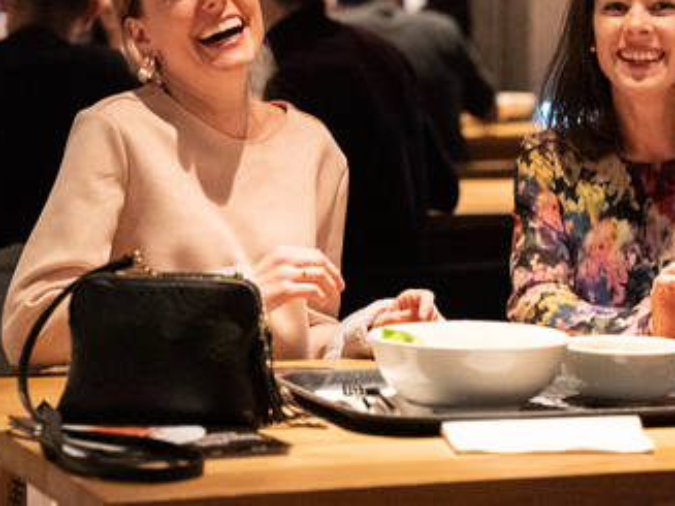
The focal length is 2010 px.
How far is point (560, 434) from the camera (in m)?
2.248
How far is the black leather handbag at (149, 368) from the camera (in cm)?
228.9
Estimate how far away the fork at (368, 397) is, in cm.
251.1
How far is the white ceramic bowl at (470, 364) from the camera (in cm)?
234.6
